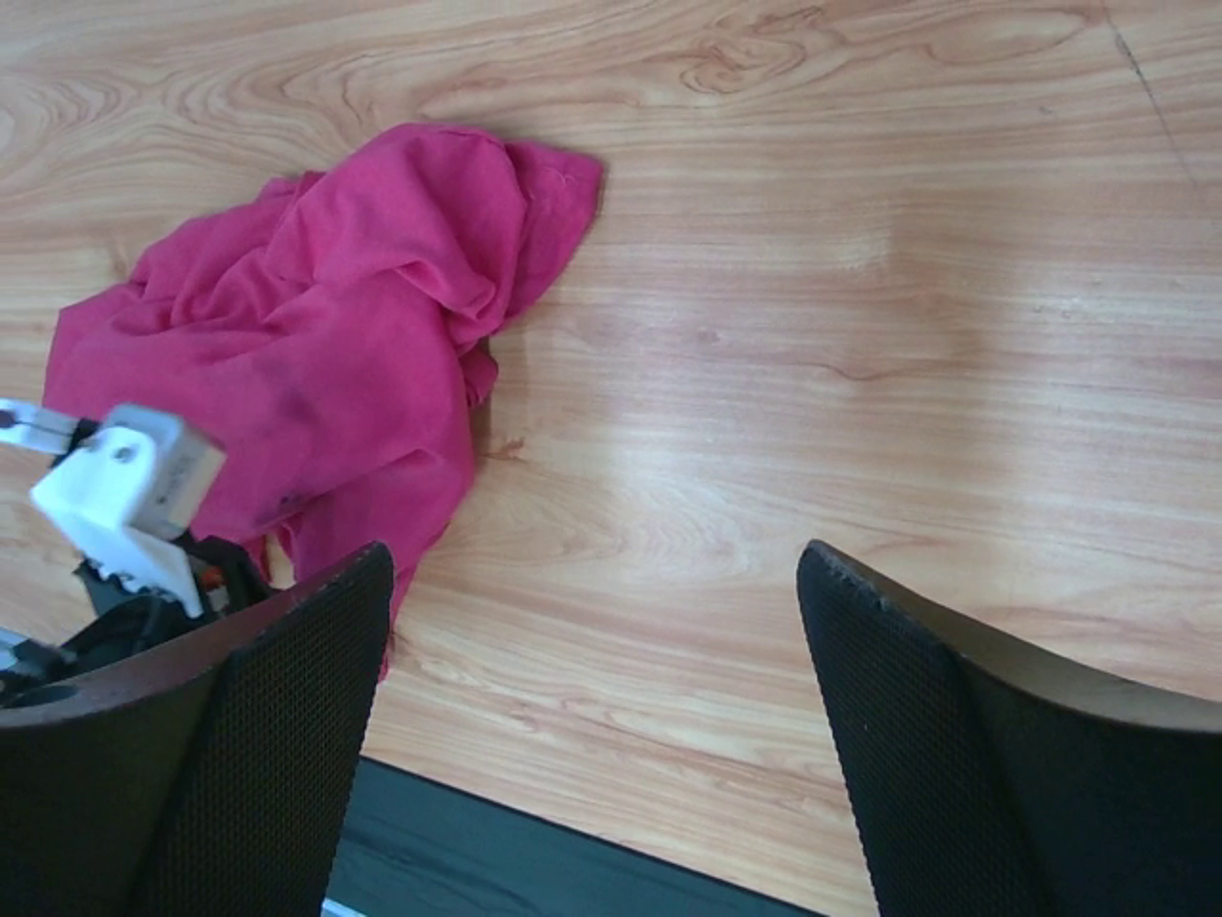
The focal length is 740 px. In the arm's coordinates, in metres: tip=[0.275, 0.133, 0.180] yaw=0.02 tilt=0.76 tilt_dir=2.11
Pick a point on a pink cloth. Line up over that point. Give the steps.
Pink cloth: pixel (312, 319)
Spot straight below the gripper: (779, 422)
Gap right in the image ≈ -0.195 m
Gap up in the image ≈ 0.039 m
Image right, in the arm's axes = (cos(yaw), sin(yaw)) = (cos(0.02), sin(0.02)) = (1.000, 0.020)
Image up, in the arm's axes = (-sin(yaw), cos(yaw)) = (-0.020, 1.000)
Move = gap right × image right + gap up × image up = -0.195 × (1.000, 0.020) + 0.039 × (-0.020, 1.000) = (-0.196, 0.035) m
Target = tip + move = (0.275, 0.133) + (-0.196, 0.035) = (0.079, 0.168) m
Length of the move = √((-0.196)² + 0.035²) = 0.199 m
Already lined up (within 0.02 m)? 0.199 ≥ 0.02, so no
